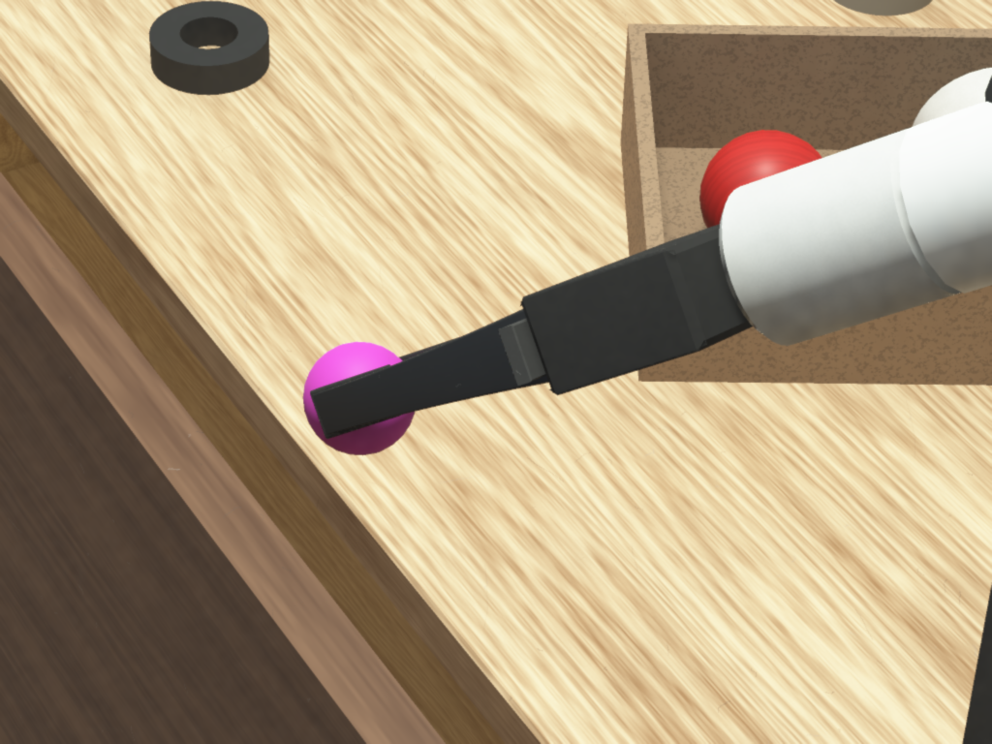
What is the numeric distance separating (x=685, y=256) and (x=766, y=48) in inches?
24.75

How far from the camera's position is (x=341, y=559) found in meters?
2.291

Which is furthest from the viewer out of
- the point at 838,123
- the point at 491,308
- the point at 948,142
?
the point at 838,123

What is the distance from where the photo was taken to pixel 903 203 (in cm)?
86.0

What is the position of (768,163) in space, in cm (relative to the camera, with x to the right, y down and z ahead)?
(13.4, -10.2, 140.6)

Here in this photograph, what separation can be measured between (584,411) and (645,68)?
19.9cm

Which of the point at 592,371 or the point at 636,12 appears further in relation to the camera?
the point at 636,12

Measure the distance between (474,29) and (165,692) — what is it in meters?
0.696

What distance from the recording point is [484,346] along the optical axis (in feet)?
3.055

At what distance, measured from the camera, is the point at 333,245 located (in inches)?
57.40

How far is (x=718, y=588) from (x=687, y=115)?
0.336 meters

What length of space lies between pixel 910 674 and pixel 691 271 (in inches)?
15.96

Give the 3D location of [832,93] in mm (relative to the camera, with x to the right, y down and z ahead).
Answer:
(177, -146, 1505)

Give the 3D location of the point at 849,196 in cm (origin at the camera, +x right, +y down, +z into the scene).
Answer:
(10.7, -5.3, 86.9)

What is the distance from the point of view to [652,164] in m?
1.390

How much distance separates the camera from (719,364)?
1.374 m

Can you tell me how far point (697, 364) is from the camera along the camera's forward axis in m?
1.374

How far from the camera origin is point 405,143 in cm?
152.9

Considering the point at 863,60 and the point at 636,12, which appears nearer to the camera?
the point at 863,60

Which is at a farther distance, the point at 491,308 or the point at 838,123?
the point at 838,123

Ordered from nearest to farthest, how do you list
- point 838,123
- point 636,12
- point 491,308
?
point 491,308 < point 838,123 < point 636,12

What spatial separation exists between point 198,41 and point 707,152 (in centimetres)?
29.4

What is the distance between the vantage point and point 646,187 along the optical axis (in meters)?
1.375
